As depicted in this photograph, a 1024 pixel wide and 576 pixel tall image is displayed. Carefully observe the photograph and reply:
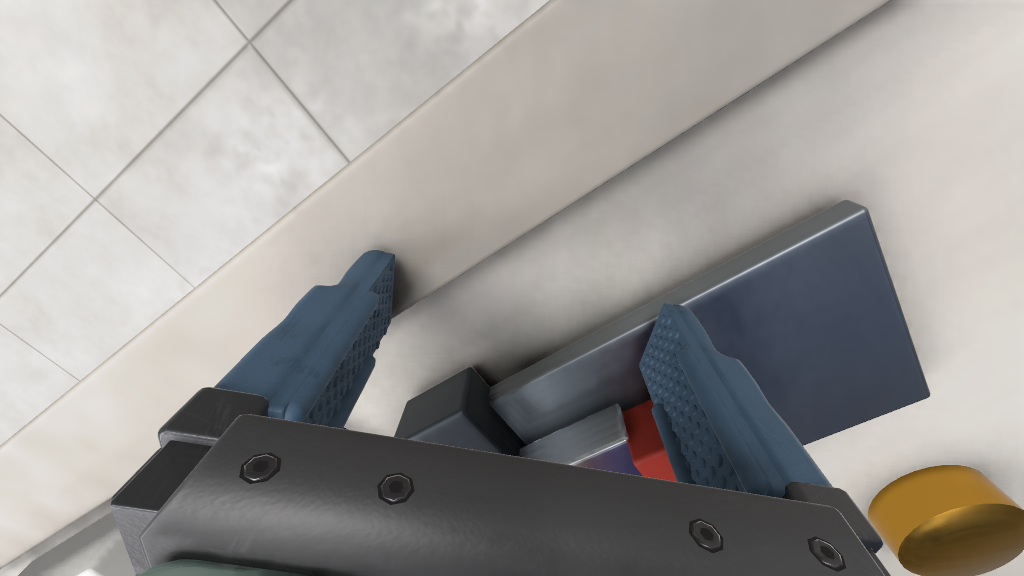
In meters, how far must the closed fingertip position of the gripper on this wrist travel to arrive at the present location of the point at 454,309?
0.05

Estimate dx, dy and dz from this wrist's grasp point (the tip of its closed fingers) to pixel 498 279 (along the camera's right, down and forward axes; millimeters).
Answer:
(-10, -12, 28)

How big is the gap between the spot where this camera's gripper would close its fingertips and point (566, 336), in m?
0.05

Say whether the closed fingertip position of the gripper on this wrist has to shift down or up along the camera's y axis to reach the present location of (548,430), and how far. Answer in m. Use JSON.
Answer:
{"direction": "down", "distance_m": 0.057}

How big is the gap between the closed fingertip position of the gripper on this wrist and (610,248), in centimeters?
4.7

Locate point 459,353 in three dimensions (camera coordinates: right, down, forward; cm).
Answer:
(-2.4, 3.1, 19.9)

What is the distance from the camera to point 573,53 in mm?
116

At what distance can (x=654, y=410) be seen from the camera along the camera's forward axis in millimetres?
134

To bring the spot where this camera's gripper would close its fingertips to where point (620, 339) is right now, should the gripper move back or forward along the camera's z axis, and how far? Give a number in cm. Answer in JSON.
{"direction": "forward", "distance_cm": 1.9}

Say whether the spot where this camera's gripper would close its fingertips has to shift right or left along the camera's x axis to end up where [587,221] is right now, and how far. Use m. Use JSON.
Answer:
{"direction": "right", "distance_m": 0.025}

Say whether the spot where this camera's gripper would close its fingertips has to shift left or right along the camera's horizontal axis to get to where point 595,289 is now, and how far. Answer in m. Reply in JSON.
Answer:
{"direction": "right", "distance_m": 0.031}

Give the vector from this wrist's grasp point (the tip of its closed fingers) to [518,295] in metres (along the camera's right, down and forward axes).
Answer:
(-0.002, -0.005, 0.031)

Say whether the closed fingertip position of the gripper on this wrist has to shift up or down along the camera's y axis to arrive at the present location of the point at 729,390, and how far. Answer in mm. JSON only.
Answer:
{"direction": "down", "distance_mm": 17}

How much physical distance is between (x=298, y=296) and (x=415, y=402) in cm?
7.5

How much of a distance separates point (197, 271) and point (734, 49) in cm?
138.9

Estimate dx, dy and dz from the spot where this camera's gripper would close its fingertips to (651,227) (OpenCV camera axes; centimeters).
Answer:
(5.1, -3.3, 1.5)

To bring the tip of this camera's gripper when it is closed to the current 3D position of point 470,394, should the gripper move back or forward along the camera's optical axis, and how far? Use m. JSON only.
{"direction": "forward", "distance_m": 0.027}

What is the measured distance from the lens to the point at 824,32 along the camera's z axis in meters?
0.11

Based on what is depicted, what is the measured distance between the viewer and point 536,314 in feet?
0.62

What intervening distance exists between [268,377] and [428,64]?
3.198 ft
